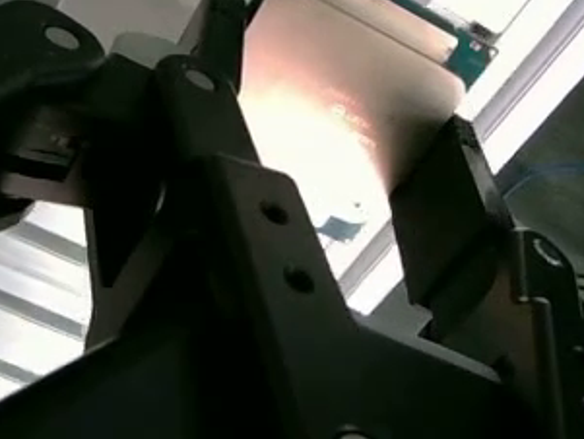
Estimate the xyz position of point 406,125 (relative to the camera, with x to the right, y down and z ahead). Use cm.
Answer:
(2.2, -1.8, 14.9)

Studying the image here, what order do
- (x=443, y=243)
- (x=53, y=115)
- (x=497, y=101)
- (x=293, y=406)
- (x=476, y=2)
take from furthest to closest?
1. (x=497, y=101)
2. (x=476, y=2)
3. (x=443, y=243)
4. (x=53, y=115)
5. (x=293, y=406)

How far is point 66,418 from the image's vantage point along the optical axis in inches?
2.54

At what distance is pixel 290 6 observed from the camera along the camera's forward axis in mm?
134

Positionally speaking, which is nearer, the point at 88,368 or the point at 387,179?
the point at 88,368

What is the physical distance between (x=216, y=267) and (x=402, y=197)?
79 mm

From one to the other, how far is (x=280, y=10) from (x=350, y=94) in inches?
0.83

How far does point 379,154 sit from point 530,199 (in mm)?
1275

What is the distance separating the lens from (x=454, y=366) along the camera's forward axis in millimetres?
93

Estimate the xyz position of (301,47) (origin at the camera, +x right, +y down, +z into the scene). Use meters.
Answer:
(0.002, -0.031, 0.138)

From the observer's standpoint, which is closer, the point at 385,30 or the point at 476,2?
the point at 385,30

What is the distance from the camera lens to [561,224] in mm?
1400

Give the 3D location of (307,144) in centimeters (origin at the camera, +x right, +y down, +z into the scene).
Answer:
(0.3, -1.5, 14.9)

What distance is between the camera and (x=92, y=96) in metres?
0.10

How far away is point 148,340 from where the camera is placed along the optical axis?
76 mm

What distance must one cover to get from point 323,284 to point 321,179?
7.3cm

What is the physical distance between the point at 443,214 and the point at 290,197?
0.06m

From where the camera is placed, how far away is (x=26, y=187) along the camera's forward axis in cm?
10.5

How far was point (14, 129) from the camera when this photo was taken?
0.10 metres

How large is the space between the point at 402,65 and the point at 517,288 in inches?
1.99

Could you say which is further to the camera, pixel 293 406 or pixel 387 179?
pixel 387 179

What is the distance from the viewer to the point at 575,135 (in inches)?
50.56

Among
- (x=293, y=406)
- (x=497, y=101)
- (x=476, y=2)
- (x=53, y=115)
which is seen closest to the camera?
(x=293, y=406)
